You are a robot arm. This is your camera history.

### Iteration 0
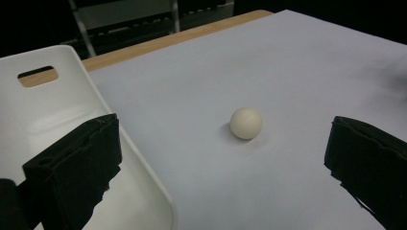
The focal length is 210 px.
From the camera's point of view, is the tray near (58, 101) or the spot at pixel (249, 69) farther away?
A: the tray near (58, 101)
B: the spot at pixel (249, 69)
B
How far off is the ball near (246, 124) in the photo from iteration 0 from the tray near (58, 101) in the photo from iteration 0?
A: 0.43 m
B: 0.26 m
B

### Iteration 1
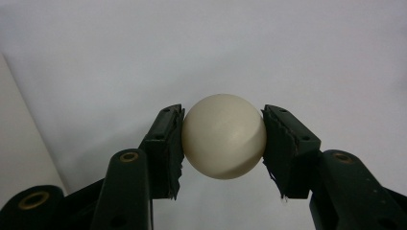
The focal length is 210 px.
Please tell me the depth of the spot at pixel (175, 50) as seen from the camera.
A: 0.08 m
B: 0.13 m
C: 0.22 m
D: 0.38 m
C
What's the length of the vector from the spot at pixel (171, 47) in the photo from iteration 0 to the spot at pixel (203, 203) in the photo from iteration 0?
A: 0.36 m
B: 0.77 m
A
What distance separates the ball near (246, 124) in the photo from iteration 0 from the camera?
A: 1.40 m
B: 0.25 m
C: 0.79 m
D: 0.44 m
B
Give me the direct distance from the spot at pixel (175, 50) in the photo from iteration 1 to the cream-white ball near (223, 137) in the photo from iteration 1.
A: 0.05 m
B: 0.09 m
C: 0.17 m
C
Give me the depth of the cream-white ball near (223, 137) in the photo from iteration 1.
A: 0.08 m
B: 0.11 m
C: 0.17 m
A
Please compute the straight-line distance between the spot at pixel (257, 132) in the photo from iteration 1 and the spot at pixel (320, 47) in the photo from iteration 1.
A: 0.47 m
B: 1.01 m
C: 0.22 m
C
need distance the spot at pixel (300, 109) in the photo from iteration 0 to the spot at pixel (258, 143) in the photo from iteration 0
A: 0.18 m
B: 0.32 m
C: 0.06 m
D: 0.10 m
D
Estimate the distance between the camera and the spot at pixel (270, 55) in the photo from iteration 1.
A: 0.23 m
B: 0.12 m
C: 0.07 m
A
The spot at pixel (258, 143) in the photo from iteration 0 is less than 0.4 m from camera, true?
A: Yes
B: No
A
